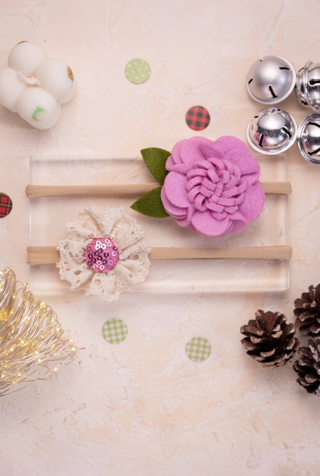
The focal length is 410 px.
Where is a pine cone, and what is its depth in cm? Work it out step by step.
Position in the image: (270, 339)
Opposite edges: (253, 320), (290, 361)
Apparent size = sqrt((290 - 253)**2 + (361 - 320)**2) = 55 px
Physical size ~ 3.0 cm
Depth = focal length * physical size / apparent size = 410 * 3.0 / 55 = 22.4 cm
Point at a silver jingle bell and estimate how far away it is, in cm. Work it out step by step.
Position in the image: (271, 79)
Opposite edges: (251, 97), (290, 62)
Apparent size = sqrt((290 - 251)**2 + (97 - 62)**2) = 52 px
Physical size ~ 2.9 cm
Depth = focal length * physical size / apparent size = 410 * 2.9 / 52 = 22.9 cm
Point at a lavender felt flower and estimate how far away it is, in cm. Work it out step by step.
Position in the image: (212, 186)
Opposite edges: (172, 152), (252, 219)
Apparent size = sqrt((252 - 172)**2 + (219 - 152)**2) = 104 px
Physical size ~ 5.6 cm
Depth = focal length * physical size / apparent size = 410 * 5.6 / 104 = 22.1 cm
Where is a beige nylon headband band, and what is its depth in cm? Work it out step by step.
Position in the image: (128, 189)
Opposite edges: (25, 191), (290, 187)
Apparent size = sqrt((290 - 25)**2 + (191 - 187)**2) = 265 px
Physical size ~ 15.0 cm
Depth = focal length * physical size / apparent size = 410 * 15.0 / 265 = 23.2 cm
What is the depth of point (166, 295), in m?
0.242
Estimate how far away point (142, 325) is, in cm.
24.1
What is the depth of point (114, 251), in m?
0.220
